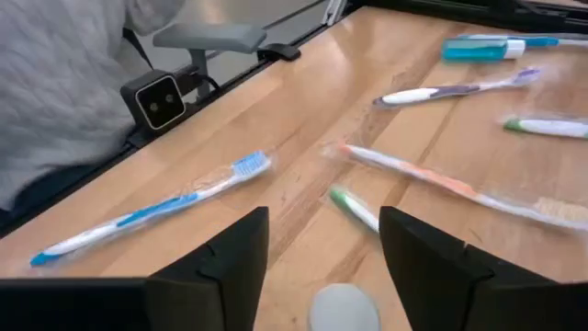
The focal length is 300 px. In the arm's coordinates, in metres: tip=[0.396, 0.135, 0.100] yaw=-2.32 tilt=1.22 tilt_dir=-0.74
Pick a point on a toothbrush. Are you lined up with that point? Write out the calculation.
Toothbrush: at (254, 165)
Going straight down, the gripper lands at: (320, 324)
Error right in the image: about -0.050 m
Error up in the image: about 0.131 m
Image right, in the arm's axes = (cos(yaw), sin(yaw)) = (cos(-2.32), sin(-2.32)) = (-0.681, -0.732)
Image up, in the arm's axes = (-sin(yaw), cos(yaw)) = (0.732, -0.681)
Move = error right * image right + error up * image up = -0.050 * (-0.681, -0.732) + 0.131 * (0.732, -0.681) = (0.130, -0.053) m
New position = tip + move = (0.396, 0.135) + (0.130, -0.053) = (0.526, 0.082) m
Distance to move = sqrt(0.130^2 + (-0.053)^2) = 0.140 m
Lined up (within 0.02 m)? 0.140 >= 0.02, so no
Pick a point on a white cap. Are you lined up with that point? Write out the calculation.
White cap: at (515, 45)
Going straight down, the gripper lands at: (320, 324)
Error right in the image: about 0.279 m
Error up in the image: about 0.326 m
Image right, in the arm's axes = (cos(yaw), sin(yaw)) = (cos(-2.32), sin(-2.32)) = (-0.681, -0.732)
Image up, in the arm's axes = (-sin(yaw), cos(yaw)) = (0.732, -0.681)
Move = error right * image right + error up * image up = 0.279 * (-0.681, -0.732) + 0.326 * (0.732, -0.681) = (0.049, -0.426) m
New position = tip + move = (0.396, 0.135) + (0.049, -0.426) = (0.445, -0.291) m
Distance to move = sqrt(0.049^2 + (-0.426)^2) = 0.429 m
Lined up (within 0.02 m)? 0.429 >= 0.02, so no
